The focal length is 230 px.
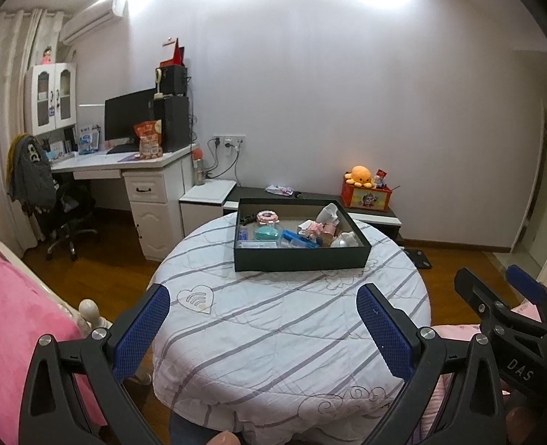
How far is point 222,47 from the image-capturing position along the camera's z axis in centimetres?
120.9

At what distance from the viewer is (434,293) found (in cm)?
127.5

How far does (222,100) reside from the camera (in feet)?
4.607

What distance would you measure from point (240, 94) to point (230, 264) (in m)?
1.355

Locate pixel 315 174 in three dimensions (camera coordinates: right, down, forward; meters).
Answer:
(0.313, -0.353, 1.619)

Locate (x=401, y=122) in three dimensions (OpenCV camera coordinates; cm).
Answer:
(95.6, -72.8, 136.2)

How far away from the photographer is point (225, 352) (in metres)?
0.271

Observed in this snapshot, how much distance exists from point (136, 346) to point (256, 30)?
1.742m

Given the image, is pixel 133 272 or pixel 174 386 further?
pixel 133 272

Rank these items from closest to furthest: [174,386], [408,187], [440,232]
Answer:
[174,386], [408,187], [440,232]

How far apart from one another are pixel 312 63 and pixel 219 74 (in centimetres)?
65.3

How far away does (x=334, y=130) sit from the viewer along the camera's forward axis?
4.767ft

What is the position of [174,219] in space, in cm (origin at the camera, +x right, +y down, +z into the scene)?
(-63.0, -1.7, 134.4)

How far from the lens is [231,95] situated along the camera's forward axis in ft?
4.540

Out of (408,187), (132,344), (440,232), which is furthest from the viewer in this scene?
(440,232)

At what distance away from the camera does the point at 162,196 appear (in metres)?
1.204

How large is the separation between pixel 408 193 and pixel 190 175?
1710mm

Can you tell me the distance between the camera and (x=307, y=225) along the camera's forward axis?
0.555 metres

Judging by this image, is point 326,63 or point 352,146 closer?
point 326,63

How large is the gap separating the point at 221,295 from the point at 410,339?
0.342 meters

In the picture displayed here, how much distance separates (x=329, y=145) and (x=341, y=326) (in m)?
1.413

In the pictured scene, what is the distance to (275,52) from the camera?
4.002 feet

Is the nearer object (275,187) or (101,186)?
(275,187)
